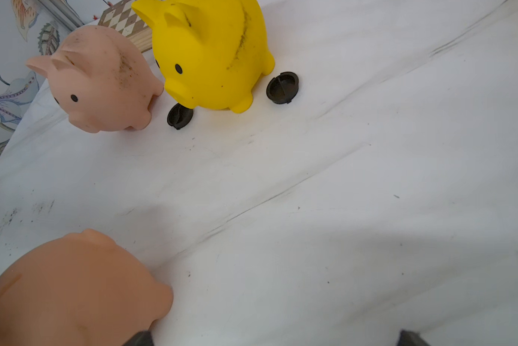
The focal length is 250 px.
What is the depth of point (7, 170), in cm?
47.1
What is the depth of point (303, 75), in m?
0.265
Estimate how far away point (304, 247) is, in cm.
19.8
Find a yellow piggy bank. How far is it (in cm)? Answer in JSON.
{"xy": [212, 56], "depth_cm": 20.8}
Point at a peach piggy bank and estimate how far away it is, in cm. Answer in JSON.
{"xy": [104, 84], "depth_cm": 27.1}
